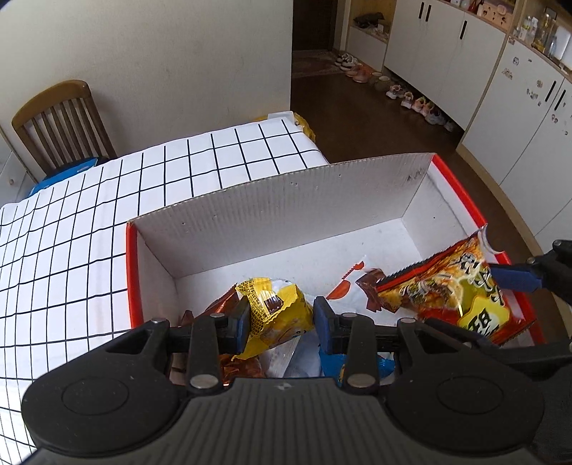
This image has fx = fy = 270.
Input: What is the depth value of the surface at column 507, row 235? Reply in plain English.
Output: The surface at column 507, row 235 is at a depth of 116.8 cm.
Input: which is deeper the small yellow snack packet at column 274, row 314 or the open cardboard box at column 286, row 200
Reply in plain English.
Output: In terms of distance to the camera, between the small yellow snack packet at column 274, row 314 and the open cardboard box at column 286, row 200 the larger belongs to the open cardboard box.
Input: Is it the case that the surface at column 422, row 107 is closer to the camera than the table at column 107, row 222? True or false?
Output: False
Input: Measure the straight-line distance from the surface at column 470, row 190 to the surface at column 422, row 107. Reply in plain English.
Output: The surface at column 470, row 190 and the surface at column 422, row 107 are 80.1 cm apart.
